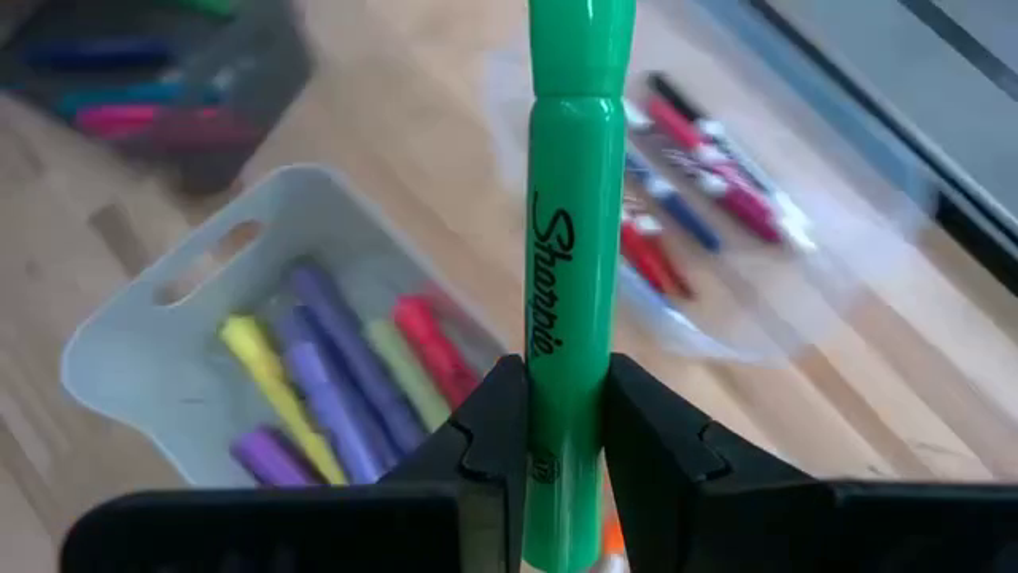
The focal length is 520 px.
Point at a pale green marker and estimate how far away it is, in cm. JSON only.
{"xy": [581, 29], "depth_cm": 7.8}
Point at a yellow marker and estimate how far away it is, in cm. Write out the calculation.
Location: (242, 335)
Opposite edges: (229, 316), (341, 471)
Size in the image = sqrt((341 - 229)^2 + (471 - 316)^2) = 191 px
True size: about 10.0 cm
Depth = focal length * true size / size in the image = 520 * 10.0 / 191 = 27.2 cm
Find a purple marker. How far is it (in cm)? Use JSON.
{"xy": [315, 292], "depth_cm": 27.9}
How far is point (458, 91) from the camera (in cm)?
33.2
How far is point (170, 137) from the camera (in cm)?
30.7
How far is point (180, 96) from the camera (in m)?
0.309
